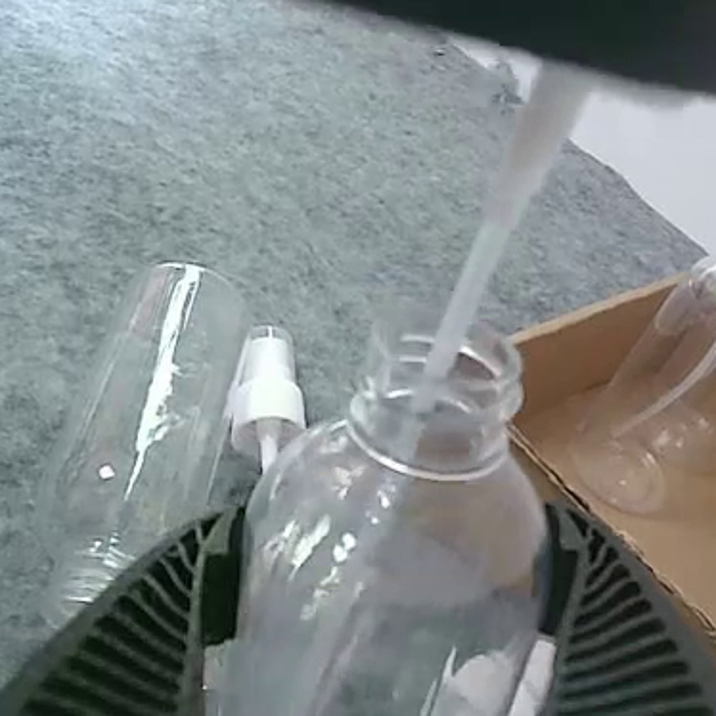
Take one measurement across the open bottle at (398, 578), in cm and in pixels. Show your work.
Physical size ≈ 4.2 cm
Edge pixels: (244, 553), (542, 602)
Size in pixels = √((542 − 244)² + (602 − 553)²) = 302 px
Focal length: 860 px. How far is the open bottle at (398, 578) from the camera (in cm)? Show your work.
Distance = focal length × physical size / size in pixels = 860 × 4.2 / 302 = 12.0 cm
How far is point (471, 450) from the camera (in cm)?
11.1
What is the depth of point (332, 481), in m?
0.116
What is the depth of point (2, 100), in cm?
34.4
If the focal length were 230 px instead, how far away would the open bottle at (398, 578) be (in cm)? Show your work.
Distance = focal length × physical size / size in pixels = 230 × 4.2 / 302 = 3.2 cm
